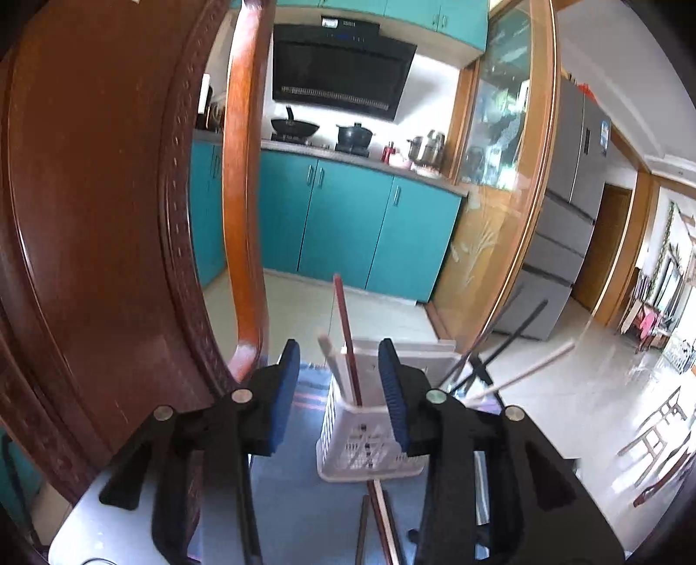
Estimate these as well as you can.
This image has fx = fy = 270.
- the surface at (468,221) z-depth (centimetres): 132
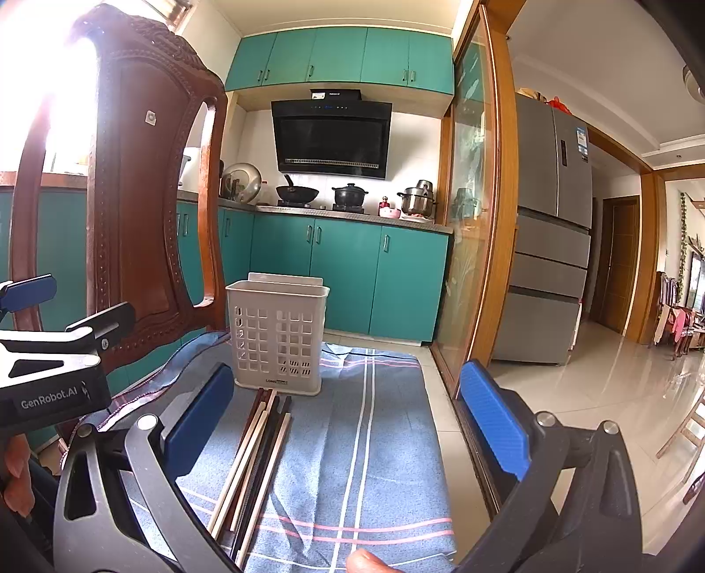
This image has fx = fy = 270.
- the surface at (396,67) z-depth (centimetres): 145
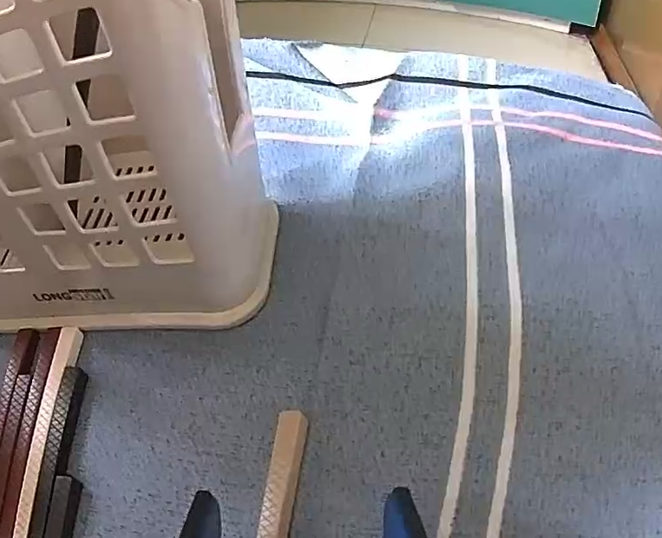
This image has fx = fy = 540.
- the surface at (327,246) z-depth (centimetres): 19
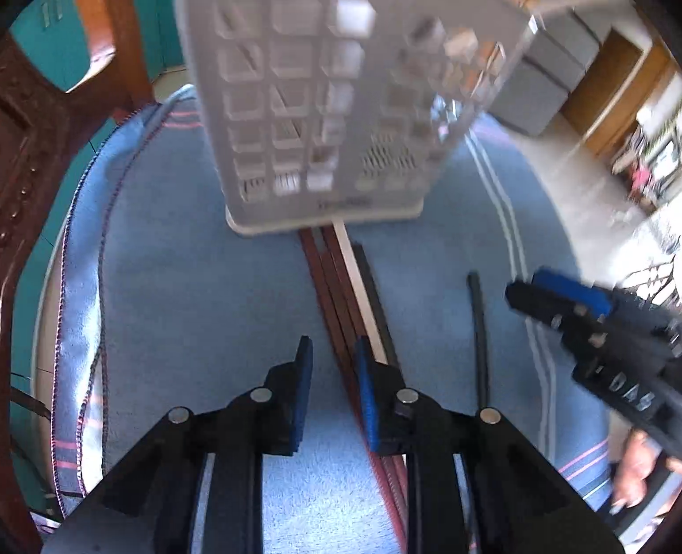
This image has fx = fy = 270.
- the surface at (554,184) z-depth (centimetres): 116
